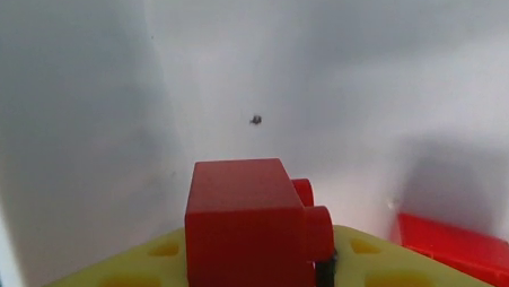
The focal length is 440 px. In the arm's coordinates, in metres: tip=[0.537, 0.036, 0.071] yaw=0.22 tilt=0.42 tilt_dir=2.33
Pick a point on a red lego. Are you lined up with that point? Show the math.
Red lego: at (246, 245)
Where the gripper would land: (263, 251)
Offset right in the picture ≈ 0.003 m
Offset up in the picture ≈ 0.013 m
Picture right, in the arm's axes = (cos(yaw), sin(yaw)) = (cos(0.22), sin(0.22)) = (0.976, 0.218)
Picture up, in the arm's axes = (-sin(yaw), cos(yaw)) = (-0.218, 0.976)
Move = offset right × picture right + offset up × picture up = 0.003 × (0.976, 0.218) + 0.013 × (-0.218, 0.976) = (0.000, 0.013) m
Goal = tip + move = (0.537, 0.036) + (0.000, 0.013) = (0.537, 0.049) m
Length of the move = √(0.000² + 0.013²) = 0.013 m
Lined up (within 0.02 m)? 0.013 < 0.02, so yes
